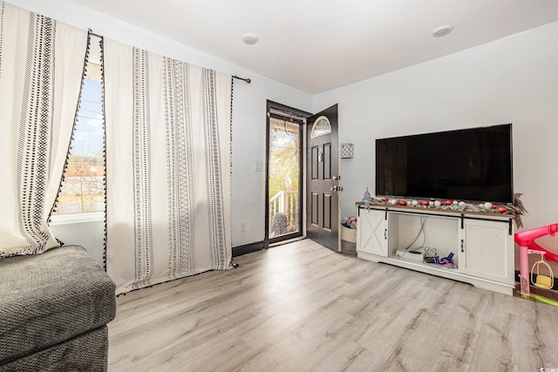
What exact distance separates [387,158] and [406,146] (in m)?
0.25

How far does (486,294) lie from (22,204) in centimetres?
384

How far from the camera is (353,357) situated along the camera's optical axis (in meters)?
1.38

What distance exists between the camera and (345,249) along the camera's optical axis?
3359 millimetres

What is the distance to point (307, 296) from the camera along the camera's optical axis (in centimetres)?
210

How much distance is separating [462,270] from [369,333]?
145 cm

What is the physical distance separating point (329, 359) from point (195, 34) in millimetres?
3013

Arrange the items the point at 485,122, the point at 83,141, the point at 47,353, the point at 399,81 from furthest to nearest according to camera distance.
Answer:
the point at 399,81 → the point at 485,122 → the point at 83,141 → the point at 47,353

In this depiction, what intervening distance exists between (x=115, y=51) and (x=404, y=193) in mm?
3359

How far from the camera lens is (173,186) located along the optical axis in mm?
2479

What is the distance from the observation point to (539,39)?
7.70 ft

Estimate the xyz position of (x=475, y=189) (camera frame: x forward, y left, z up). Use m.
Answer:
(2.45, -2.00, -0.04)

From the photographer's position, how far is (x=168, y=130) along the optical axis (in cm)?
245

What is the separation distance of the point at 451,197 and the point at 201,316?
270 cm

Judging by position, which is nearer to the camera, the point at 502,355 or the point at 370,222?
the point at 502,355

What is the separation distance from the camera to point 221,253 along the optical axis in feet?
9.22

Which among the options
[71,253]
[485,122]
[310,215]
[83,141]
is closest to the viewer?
[71,253]

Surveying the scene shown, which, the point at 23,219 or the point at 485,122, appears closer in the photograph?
the point at 23,219

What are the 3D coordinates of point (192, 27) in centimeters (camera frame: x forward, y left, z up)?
(237, 85, 156)

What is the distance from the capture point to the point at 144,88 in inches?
90.7

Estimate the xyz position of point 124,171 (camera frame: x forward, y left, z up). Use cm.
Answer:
(219, 141, 13)

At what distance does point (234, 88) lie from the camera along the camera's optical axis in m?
3.14

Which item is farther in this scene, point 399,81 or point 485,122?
point 399,81
